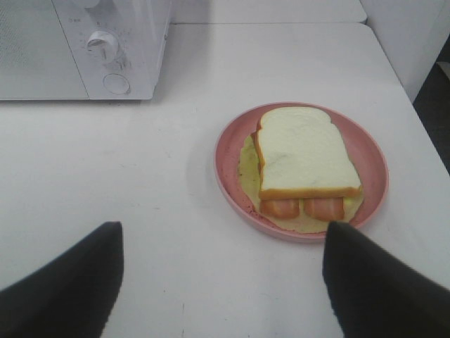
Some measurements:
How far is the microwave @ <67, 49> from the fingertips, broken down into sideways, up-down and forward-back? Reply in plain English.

Move the gripper 195 mm left, 37 mm up and 379 mm forward.

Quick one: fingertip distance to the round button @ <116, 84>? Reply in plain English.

430 mm.

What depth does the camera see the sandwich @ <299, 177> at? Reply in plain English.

It's 386 mm away.

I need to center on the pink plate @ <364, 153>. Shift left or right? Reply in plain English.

Right, I think.

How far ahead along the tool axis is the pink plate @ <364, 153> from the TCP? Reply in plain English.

Something like 320 mm.

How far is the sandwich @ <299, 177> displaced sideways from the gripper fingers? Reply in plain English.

87 mm right to line up with the sandwich @ <299, 177>.

